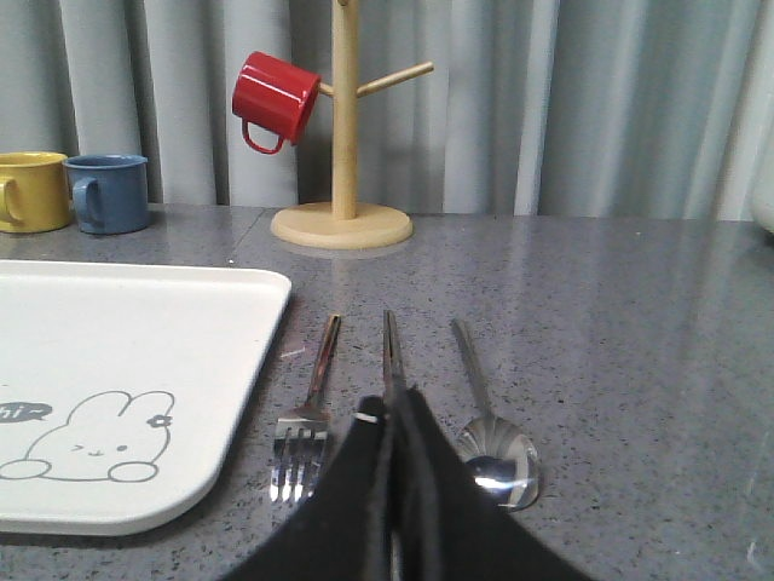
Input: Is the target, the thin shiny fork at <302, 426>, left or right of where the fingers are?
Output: Left
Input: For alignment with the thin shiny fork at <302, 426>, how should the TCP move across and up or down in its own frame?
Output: Left: 4.1 cm, down: 9.1 cm
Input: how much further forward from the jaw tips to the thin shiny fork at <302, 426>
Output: About 13.6 cm
